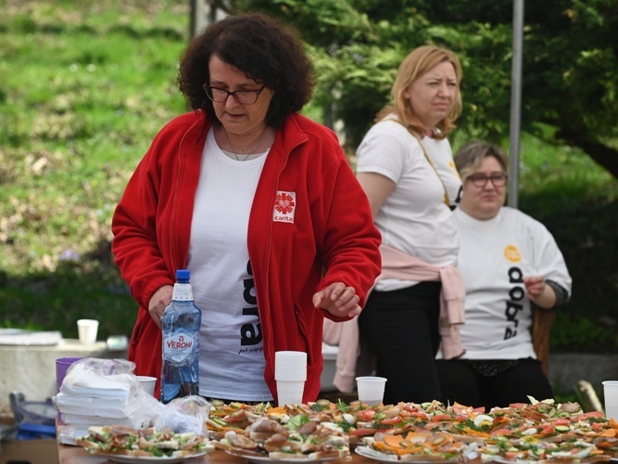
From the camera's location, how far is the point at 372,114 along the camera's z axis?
12.0 meters

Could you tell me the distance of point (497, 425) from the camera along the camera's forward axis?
194 inches

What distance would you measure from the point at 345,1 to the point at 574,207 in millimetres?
4608

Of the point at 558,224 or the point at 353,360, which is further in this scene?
the point at 558,224

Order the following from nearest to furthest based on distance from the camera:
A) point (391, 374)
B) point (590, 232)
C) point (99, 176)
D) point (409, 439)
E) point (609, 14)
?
point (409, 439)
point (391, 374)
point (609, 14)
point (590, 232)
point (99, 176)

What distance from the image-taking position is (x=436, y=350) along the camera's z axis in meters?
8.21

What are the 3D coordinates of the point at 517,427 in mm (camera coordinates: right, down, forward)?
(479, 448, 4892)

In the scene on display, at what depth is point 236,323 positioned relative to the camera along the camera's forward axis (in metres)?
5.59

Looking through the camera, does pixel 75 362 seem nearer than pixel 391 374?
Yes

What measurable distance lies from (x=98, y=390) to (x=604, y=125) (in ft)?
24.2

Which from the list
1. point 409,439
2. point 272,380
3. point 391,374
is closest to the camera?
point 409,439

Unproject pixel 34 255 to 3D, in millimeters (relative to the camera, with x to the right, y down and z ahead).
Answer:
(-1963, 169, 15273)

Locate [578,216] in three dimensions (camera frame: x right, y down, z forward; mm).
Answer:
(1932, -110, 15265)

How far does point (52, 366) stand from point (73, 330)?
1405 millimetres

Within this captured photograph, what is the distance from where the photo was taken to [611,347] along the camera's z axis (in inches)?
483

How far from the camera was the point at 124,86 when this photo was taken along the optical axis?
70.0 feet

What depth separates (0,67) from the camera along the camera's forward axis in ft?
71.3

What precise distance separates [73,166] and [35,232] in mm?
1907

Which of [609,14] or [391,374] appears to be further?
[609,14]

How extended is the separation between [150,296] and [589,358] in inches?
257

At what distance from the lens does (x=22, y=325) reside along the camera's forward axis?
13.1 meters

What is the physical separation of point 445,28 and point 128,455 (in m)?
6.76

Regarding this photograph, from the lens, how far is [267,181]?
5598mm
